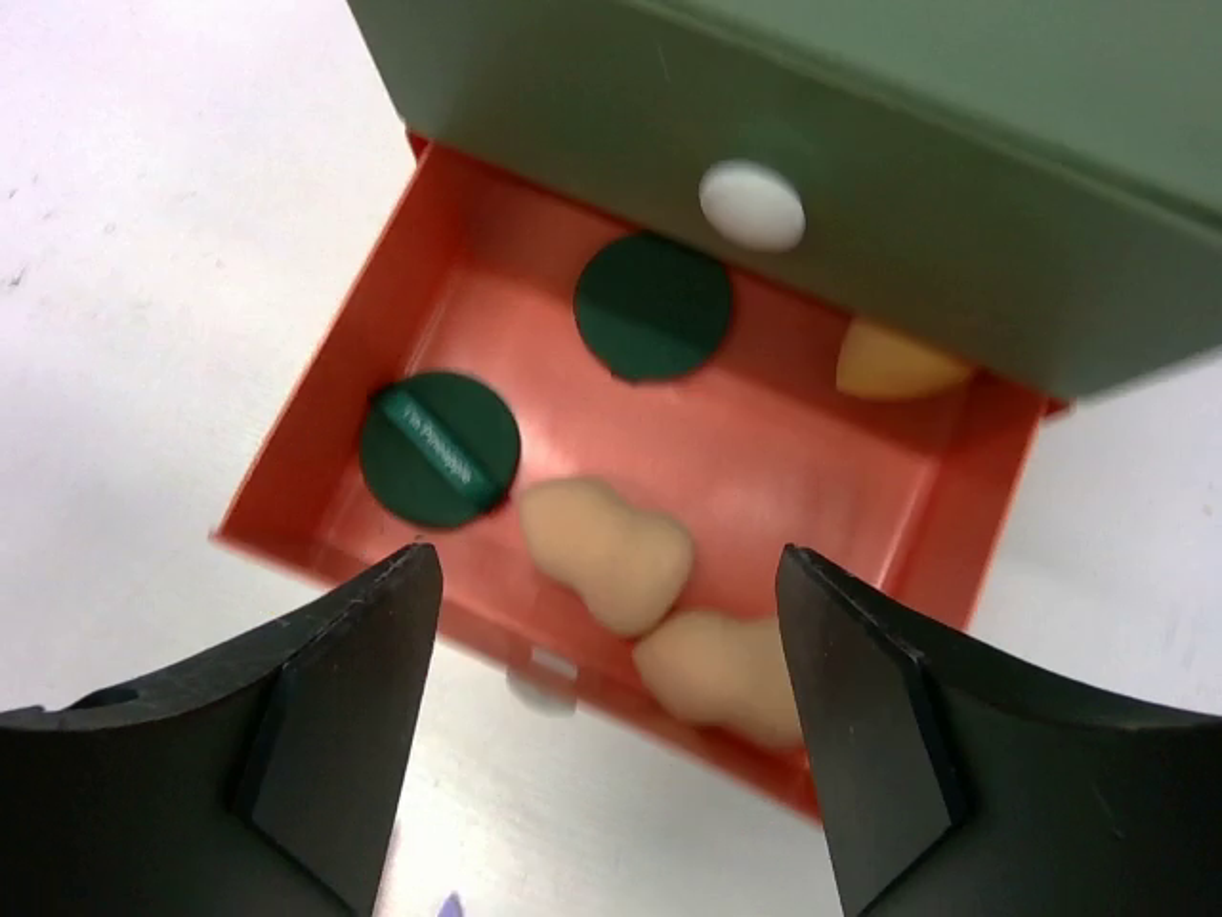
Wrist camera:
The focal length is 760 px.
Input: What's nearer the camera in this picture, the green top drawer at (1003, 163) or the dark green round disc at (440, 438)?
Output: the green top drawer
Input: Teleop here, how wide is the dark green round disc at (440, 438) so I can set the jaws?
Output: 51 mm
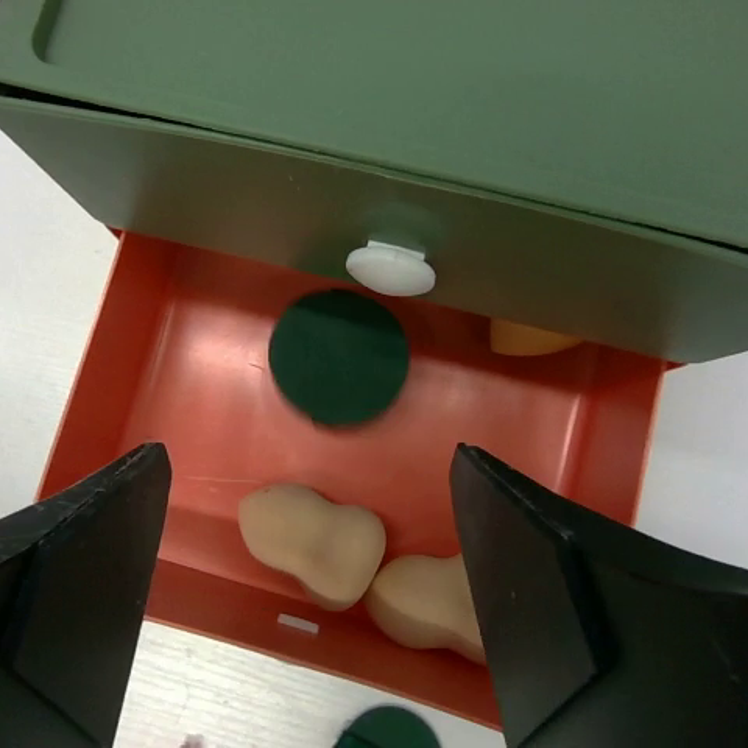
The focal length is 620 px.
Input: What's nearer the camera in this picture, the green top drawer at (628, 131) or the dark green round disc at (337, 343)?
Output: the green top drawer
